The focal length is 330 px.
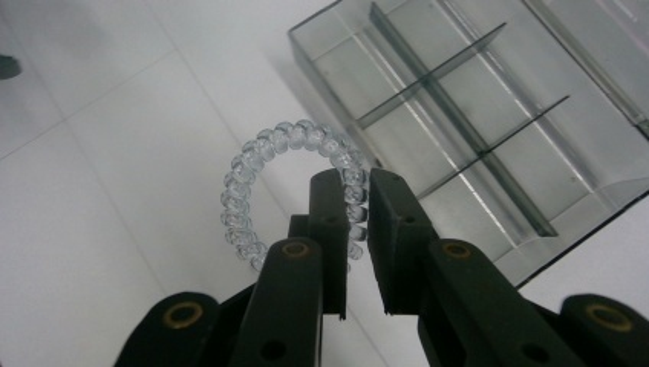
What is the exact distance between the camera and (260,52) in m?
0.234

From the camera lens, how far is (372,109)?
0.225 m

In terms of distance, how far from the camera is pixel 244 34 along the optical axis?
236 millimetres

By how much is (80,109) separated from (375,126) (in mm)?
207

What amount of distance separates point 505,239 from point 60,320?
290mm

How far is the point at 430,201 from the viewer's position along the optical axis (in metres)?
0.215

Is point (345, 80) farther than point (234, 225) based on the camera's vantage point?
Yes

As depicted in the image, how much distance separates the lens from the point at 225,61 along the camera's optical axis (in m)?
0.234

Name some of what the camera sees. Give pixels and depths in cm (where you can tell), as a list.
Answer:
- clear coil hair tie (286, 187)
- box (492, 115): 22.1 cm

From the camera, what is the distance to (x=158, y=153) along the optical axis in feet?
0.742

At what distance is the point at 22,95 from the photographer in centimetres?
23.4

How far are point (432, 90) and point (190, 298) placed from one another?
0.683ft

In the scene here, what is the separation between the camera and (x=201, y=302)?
0.060 m

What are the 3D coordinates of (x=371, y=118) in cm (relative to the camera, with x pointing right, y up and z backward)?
(3.1, 4.2, -21.5)

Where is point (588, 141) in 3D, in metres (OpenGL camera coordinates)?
(0.175, 0.028, -0.218)

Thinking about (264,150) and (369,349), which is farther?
(369,349)

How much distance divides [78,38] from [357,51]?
0.201 meters
